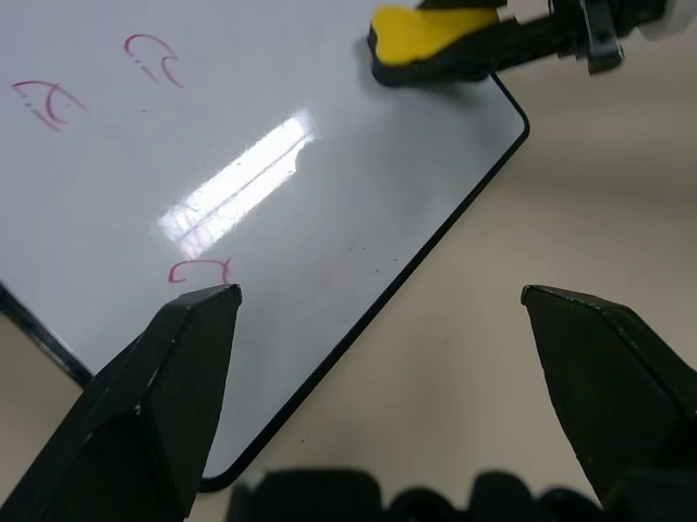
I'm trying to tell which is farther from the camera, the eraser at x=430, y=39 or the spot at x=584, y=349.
The eraser at x=430, y=39.
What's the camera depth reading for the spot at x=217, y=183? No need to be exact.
Its depth is about 18 cm.
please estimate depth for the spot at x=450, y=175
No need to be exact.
24 cm, roughly.
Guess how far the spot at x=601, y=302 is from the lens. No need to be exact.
The spot at x=601, y=302 sits about 8 cm away.
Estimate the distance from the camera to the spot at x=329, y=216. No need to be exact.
It's about 20 cm away.
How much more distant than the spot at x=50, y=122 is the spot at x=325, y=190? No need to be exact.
Around 5 cm deeper.
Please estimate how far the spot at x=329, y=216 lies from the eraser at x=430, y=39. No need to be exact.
Roughly 10 cm in a straight line.
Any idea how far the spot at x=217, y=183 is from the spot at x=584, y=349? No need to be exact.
Somewhere around 15 cm.
